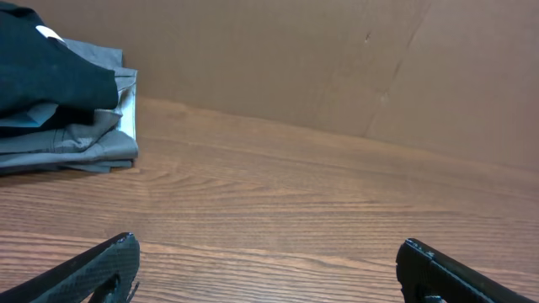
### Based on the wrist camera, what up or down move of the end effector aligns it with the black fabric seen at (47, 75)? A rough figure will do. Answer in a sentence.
Offset is 0.02 metres up.

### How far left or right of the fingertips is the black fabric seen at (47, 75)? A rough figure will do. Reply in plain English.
0.23 metres left to line up with the black fabric seen at (47, 75).

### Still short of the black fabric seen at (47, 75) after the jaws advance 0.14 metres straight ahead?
Yes.

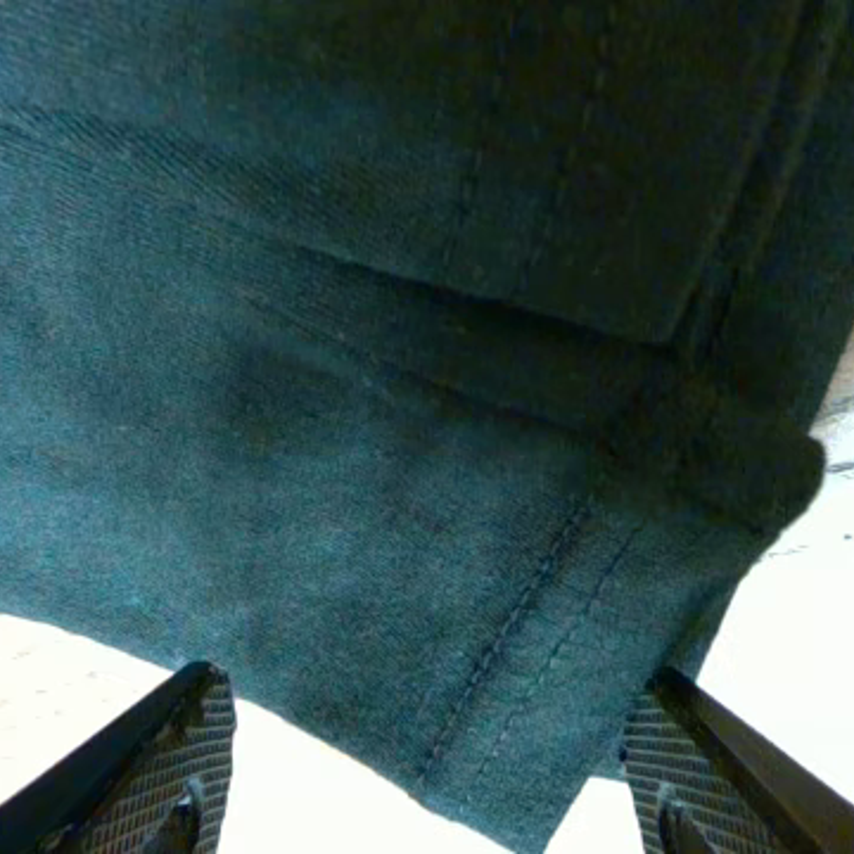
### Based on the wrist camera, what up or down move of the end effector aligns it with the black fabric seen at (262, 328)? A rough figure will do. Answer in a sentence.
Offset is 0.05 metres up.

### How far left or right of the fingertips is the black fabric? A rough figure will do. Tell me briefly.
0.02 metres left to line up with the black fabric.

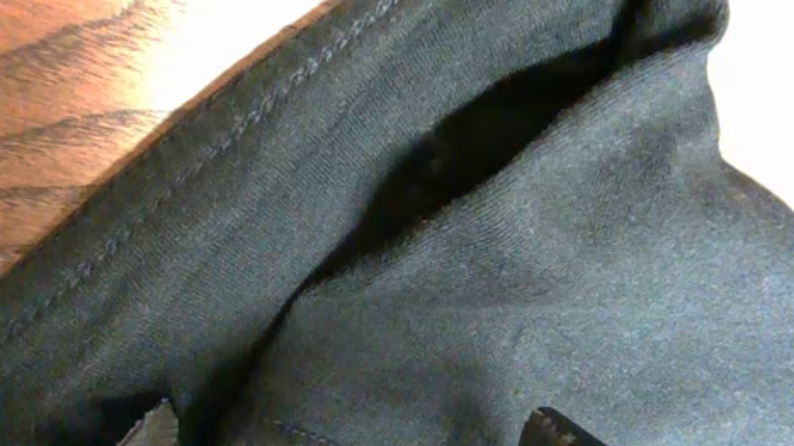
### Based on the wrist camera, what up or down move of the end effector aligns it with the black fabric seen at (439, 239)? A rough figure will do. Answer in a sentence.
Offset is 0.03 metres up.

